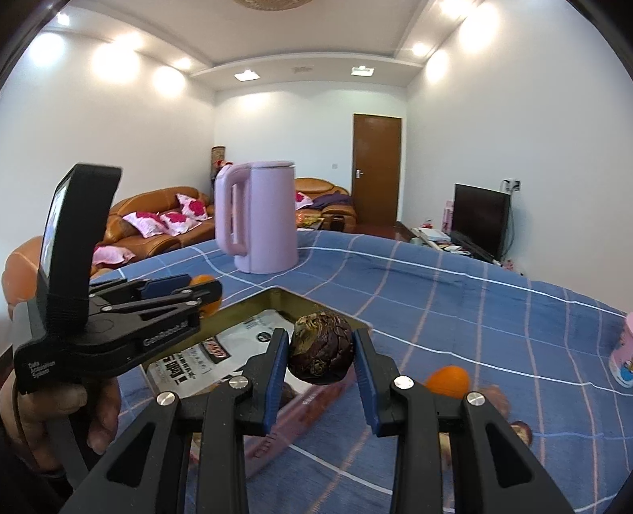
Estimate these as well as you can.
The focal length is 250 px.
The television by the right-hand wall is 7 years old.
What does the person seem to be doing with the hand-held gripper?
Picking up a dark, round fruit or vegetable
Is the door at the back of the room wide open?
No, it's closed.
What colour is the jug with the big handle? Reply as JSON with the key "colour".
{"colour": "lilac"}
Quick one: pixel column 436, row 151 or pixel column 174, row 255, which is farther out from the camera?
Pixel column 436, row 151
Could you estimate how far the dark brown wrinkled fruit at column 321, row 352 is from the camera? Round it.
0.1 metres
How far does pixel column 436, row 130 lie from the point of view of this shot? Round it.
2.5 metres
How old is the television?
7 years
